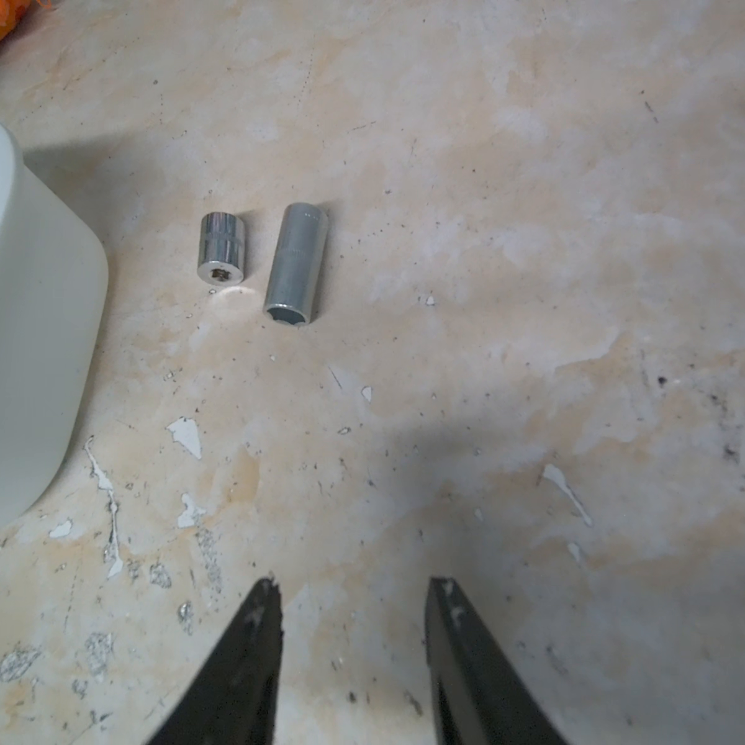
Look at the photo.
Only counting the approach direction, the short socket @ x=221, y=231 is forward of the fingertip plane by 0.125 metres.
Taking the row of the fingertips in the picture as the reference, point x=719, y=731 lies below it.
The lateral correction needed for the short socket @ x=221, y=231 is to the left.
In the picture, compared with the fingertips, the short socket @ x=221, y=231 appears higher.
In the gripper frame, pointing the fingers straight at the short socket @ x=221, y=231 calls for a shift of 0.053 metres left and 0.055 metres up.
